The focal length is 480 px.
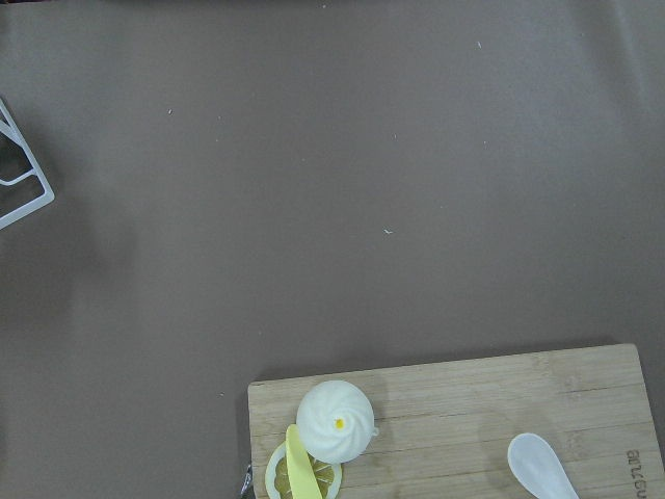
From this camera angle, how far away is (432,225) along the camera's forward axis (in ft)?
1.45

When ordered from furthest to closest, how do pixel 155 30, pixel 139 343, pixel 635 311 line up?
1. pixel 155 30
2. pixel 635 311
3. pixel 139 343

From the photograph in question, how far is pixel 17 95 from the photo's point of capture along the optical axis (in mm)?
453

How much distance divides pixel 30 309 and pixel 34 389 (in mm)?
66

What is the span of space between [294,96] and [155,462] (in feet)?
1.13

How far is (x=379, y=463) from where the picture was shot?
1.251 ft

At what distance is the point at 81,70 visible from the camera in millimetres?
462

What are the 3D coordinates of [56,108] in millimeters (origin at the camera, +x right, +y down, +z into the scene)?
(-259, -135, 451)

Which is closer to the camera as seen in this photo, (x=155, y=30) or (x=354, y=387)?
(x=354, y=387)

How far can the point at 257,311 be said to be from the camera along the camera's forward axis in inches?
16.39

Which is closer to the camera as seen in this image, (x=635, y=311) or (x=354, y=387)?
(x=354, y=387)

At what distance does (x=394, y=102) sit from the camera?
46.9 cm

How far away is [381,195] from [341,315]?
0.12 meters

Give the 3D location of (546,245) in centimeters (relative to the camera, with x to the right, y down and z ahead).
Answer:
(19.5, -0.6, 44.4)

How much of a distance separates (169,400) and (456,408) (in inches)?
9.22

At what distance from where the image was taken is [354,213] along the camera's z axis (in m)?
0.44

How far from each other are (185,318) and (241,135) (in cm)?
17.6

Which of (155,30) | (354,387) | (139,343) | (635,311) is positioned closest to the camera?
(354,387)

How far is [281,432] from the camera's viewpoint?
1.243 feet

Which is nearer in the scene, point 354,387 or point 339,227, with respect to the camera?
point 354,387

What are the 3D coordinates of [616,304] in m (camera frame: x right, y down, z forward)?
(0.255, 0.046, 0.434)

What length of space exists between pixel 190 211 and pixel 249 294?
0.09 metres

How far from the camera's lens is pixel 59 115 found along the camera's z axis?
1.475 feet
